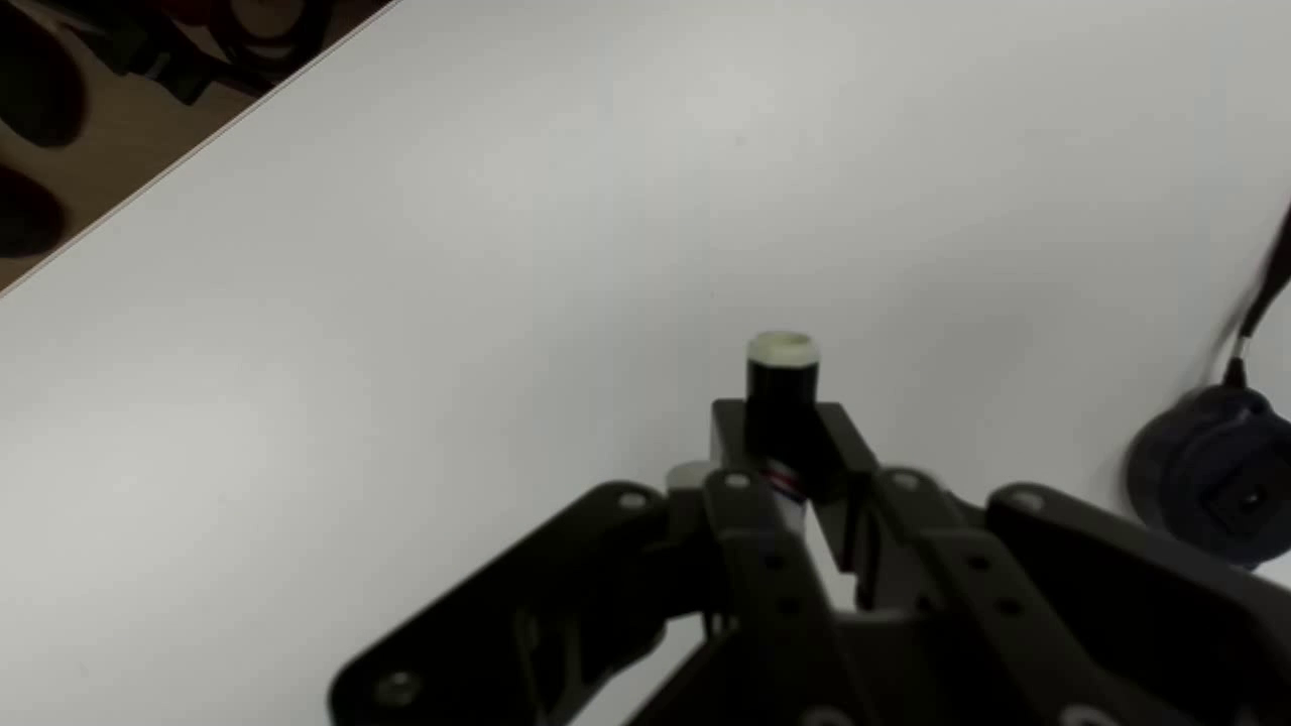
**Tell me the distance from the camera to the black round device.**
27.8 cm

